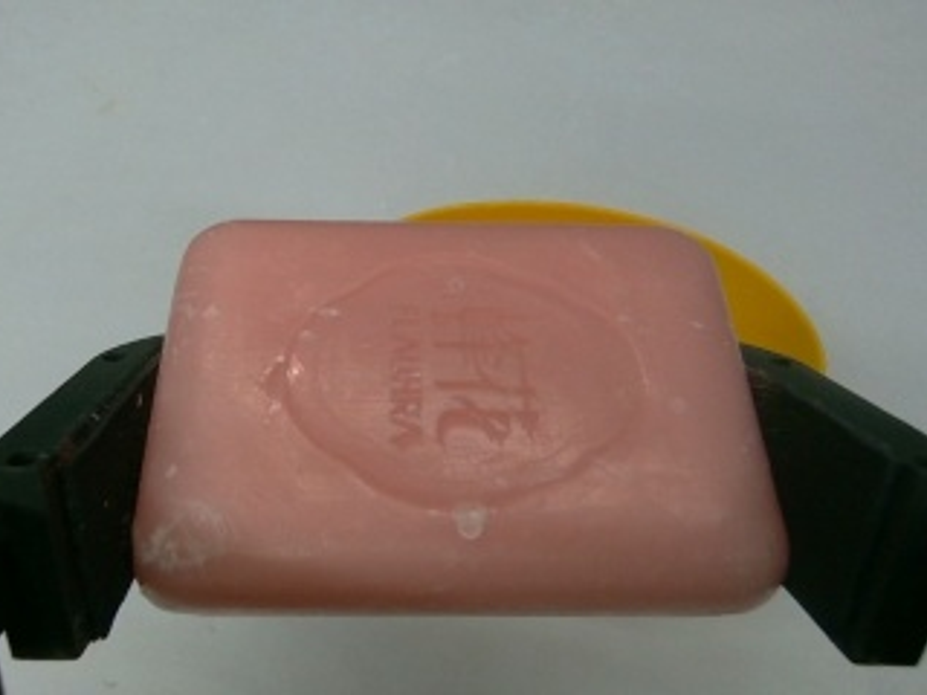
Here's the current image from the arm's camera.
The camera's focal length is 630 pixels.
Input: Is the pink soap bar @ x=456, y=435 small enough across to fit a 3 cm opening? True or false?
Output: false
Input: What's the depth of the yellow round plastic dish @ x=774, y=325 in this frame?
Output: about 15.8 cm
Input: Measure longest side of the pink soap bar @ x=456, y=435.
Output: about 7.4 cm
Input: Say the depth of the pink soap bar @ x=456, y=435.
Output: about 7.4 cm
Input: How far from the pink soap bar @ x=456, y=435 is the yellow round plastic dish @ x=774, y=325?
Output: about 12.4 cm
